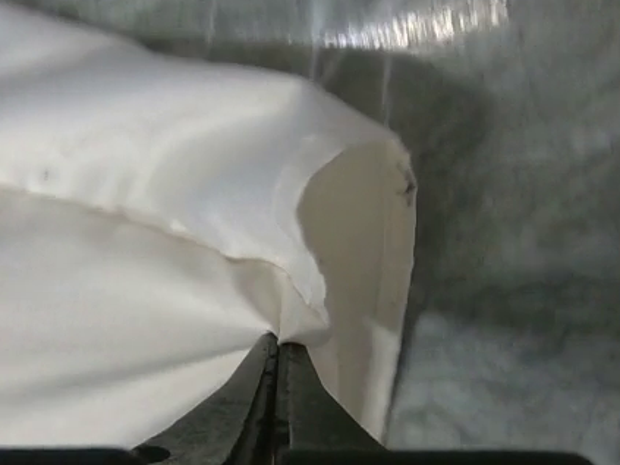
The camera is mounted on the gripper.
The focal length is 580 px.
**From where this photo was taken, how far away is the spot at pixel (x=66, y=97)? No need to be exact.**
19 cm

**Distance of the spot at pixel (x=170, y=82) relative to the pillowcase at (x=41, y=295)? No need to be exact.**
10 cm

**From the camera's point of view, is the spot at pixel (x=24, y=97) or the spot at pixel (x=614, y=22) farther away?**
The spot at pixel (x=24, y=97)

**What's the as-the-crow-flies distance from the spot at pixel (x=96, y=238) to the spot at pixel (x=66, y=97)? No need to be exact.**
5 cm

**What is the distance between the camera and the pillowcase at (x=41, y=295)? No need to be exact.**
21 cm

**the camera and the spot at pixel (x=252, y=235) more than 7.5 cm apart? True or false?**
True

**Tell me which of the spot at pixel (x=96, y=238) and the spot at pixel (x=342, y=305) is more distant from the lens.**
The spot at pixel (x=96, y=238)

